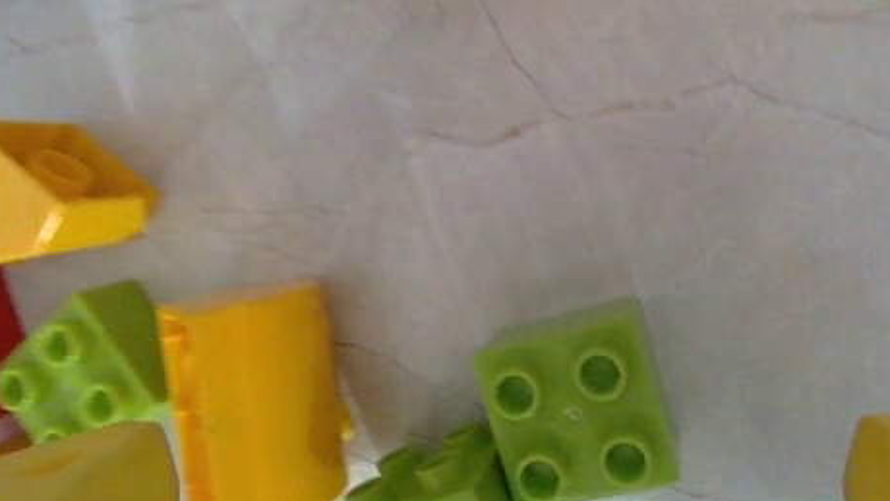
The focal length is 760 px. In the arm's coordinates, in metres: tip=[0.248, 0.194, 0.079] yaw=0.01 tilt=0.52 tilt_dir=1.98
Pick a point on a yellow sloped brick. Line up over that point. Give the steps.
Yellow sloped brick: pixel (26, 196)
Spot straight below the gripper: (563, 368)
Gap right in the image ≈ -0.108 m
Gap up in the image ≈ 0.033 m
Image right, in the arm's axes = (cos(yaw), sin(yaw)) = (cos(0.01), sin(0.01)) = (1.000, 0.010)
Image up, in the arm's axes = (-sin(yaw), cos(yaw)) = (-0.010, 1.000)
Move = gap right * image right + gap up * image up = -0.108 * (1.000, 0.010) + 0.033 * (-0.010, 1.000) = (-0.108, 0.032) m
Target = tip + move = (0.248, 0.194) + (-0.108, 0.032) = (0.140, 0.226) m
Length of the move = sqrt((-0.108)^2 + 0.032^2) = 0.113 m
Lined up to begin with (within 0.02 m)? 0.113 >= 0.02, so no
